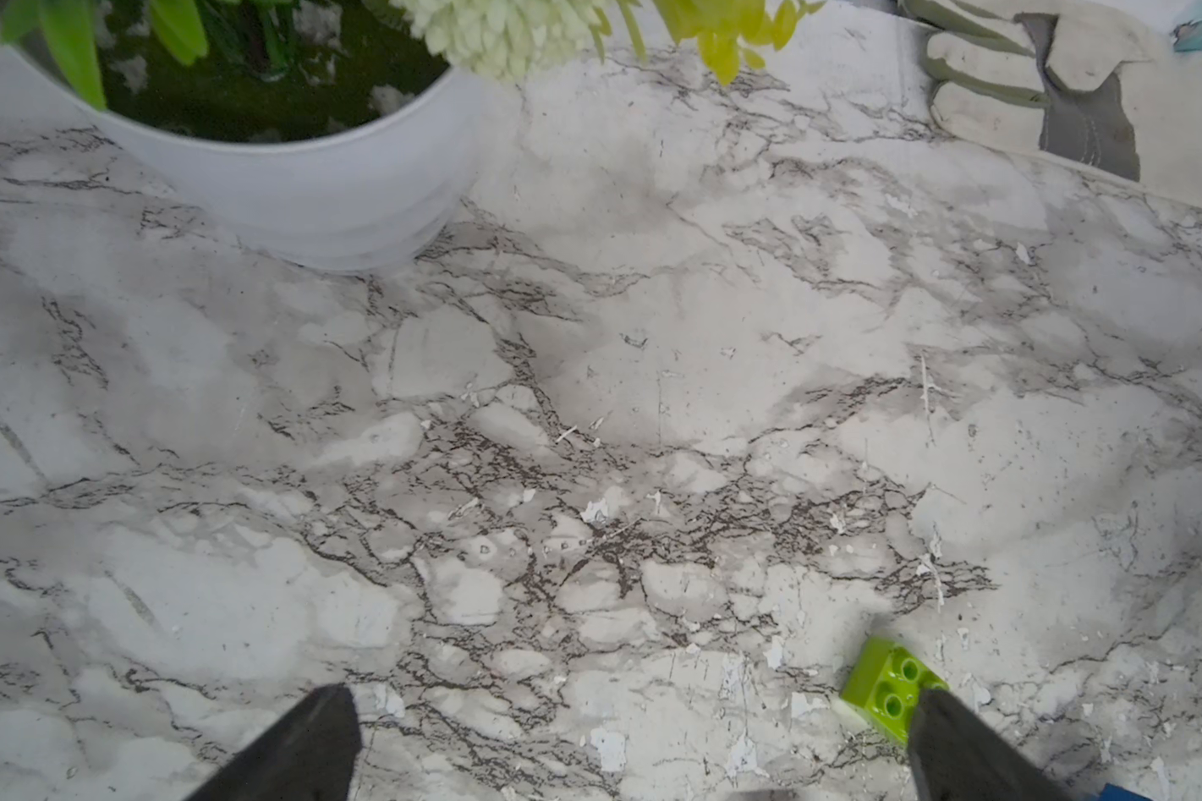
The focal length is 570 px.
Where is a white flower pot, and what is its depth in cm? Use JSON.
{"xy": [342, 201], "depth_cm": 16.8}
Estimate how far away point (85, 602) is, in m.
0.205
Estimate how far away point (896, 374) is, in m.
0.300
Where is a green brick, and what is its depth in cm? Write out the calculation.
Location: (889, 677)
Endpoints: (868, 718), (913, 656)
Size in pixels = √((913 − 868)² + (718 − 656)²) = 77 px
Physical size ≈ 3.1 cm
Depth = focal length × physical size ÷ size in pixels = 570 × 3.1 ÷ 77 = 22.9 cm
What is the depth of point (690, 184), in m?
0.299
